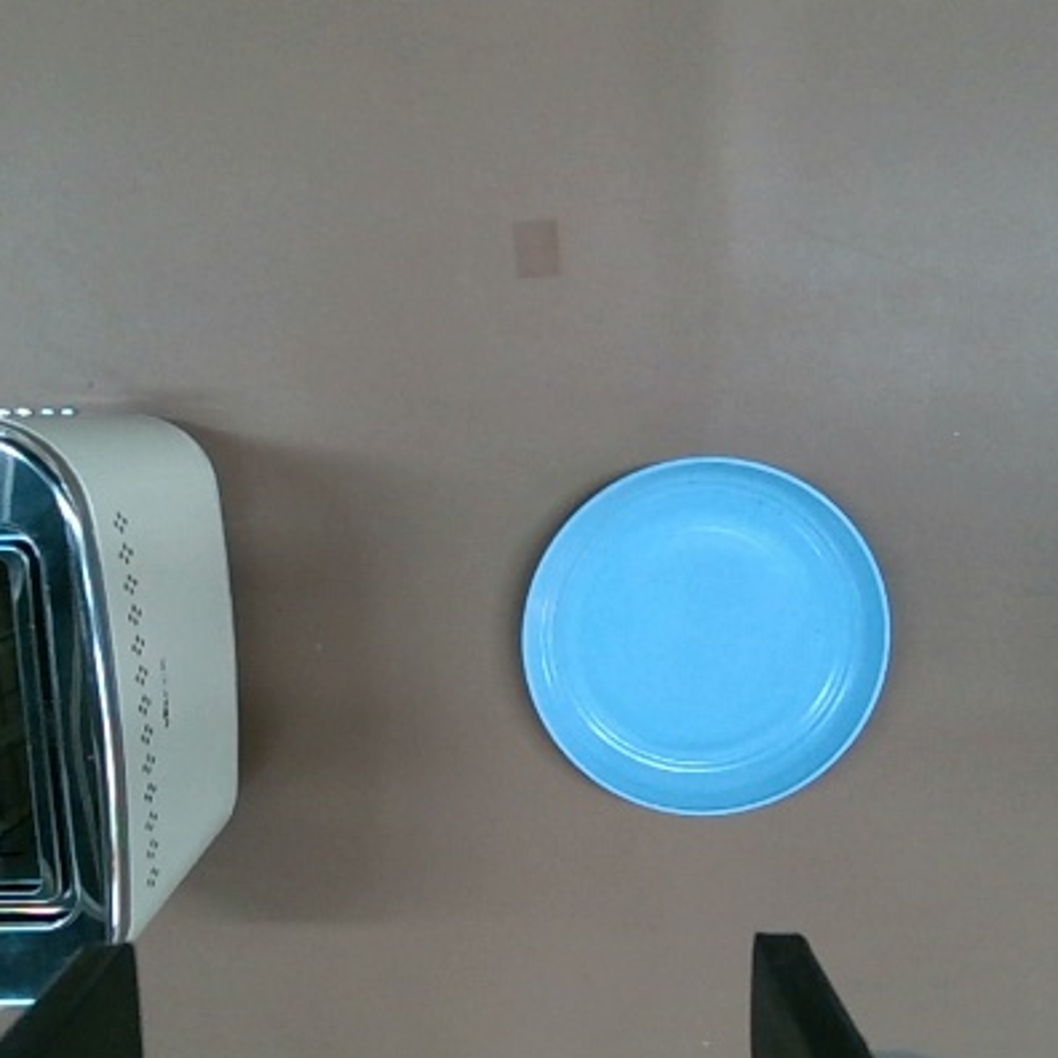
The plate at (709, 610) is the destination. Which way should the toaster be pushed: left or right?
Right
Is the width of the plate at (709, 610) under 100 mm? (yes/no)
No
